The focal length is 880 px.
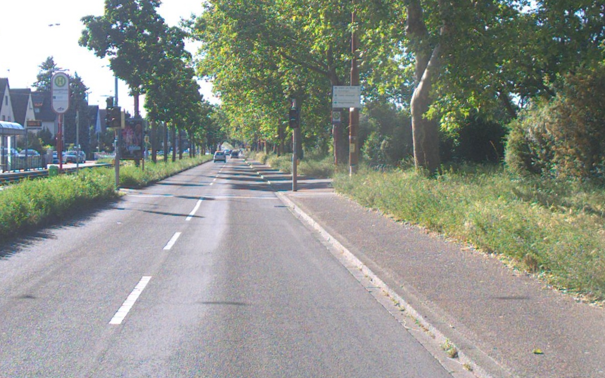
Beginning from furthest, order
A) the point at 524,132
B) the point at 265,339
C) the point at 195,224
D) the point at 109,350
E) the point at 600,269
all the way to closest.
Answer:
the point at 524,132, the point at 195,224, the point at 600,269, the point at 265,339, the point at 109,350

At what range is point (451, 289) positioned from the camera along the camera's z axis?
9414 mm

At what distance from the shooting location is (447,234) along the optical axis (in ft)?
48.0

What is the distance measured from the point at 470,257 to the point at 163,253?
450cm

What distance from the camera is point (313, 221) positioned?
760 inches

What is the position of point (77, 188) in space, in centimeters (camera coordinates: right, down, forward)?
(-546, 0, 2122)

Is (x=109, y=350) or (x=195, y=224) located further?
(x=195, y=224)

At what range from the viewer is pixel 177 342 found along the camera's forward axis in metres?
7.14

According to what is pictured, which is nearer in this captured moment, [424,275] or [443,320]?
[443,320]

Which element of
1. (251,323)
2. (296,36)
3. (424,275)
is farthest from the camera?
(296,36)

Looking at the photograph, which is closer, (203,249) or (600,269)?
(600,269)

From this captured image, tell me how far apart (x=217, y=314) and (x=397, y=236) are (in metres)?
6.81

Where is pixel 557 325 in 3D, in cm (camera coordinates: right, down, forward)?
(212, 108, 754)

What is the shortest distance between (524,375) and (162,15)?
43137 millimetres

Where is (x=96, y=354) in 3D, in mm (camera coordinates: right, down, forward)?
(-1561, 1191, 6665)

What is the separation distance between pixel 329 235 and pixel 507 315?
8188mm

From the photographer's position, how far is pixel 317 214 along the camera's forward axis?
19.6 meters

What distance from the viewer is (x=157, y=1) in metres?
47.7

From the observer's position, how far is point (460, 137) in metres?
45.0

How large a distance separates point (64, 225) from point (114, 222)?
123 centimetres

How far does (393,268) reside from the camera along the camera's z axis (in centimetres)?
1101

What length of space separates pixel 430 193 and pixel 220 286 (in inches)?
334

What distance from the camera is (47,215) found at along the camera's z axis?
17.9 metres
